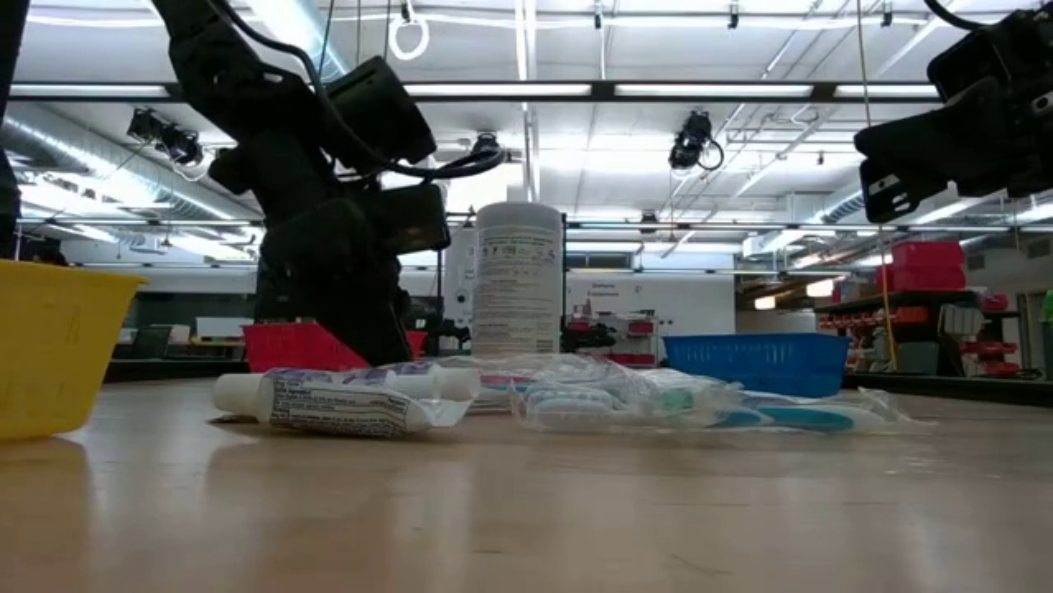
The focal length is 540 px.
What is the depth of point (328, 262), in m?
0.31
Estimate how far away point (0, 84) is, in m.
0.40
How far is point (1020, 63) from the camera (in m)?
0.35
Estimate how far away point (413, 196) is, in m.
0.36
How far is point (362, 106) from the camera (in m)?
0.37
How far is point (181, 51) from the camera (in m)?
0.36
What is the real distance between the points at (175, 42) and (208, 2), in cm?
3.9
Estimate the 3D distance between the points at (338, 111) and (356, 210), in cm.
12.1
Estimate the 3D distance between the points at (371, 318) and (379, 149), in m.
0.12
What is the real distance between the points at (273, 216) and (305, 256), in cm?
9.9
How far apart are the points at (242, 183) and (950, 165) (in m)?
0.49
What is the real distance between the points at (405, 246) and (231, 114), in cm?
14.6
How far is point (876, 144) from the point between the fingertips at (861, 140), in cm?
1.0
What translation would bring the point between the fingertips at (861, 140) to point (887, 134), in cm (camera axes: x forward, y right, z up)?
-0.7, 1.3, 0.2
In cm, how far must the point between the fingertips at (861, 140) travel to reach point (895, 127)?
2.1
